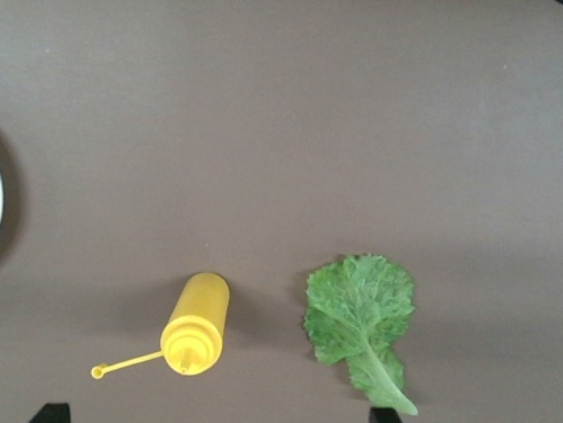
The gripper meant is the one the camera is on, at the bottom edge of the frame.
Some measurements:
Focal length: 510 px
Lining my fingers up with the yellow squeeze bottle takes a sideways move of 1.4 inches left.
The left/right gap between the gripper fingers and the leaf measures 4.6 inches right.
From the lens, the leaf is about 19.9 inches away.
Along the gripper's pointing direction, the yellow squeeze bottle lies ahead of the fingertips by 8.2 inches.
